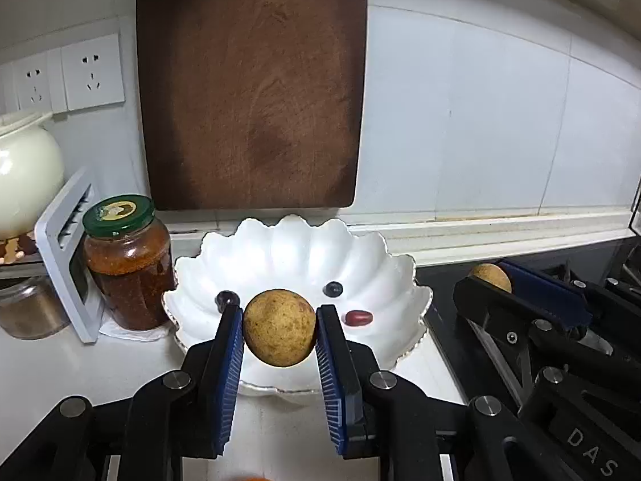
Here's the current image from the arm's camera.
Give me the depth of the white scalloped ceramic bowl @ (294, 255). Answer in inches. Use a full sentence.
The estimated depth of the white scalloped ceramic bowl @ (294, 255) from the camera is 18.8 inches.

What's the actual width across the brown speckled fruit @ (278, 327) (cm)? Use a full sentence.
Side to side, the width of the brown speckled fruit @ (278, 327) is about 2.3 centimeters.

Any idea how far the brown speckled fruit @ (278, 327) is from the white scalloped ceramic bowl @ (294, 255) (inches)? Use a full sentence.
Measured in 3D, the distance from the brown speckled fruit @ (278, 327) to the white scalloped ceramic bowl @ (294, 255) is 14.7 inches.

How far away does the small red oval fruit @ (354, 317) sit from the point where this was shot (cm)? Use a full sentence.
The small red oval fruit @ (354, 317) is at a depth of 38.2 centimeters.

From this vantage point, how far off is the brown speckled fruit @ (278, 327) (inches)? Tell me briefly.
The brown speckled fruit @ (278, 327) sits 4.2 inches from the camera.

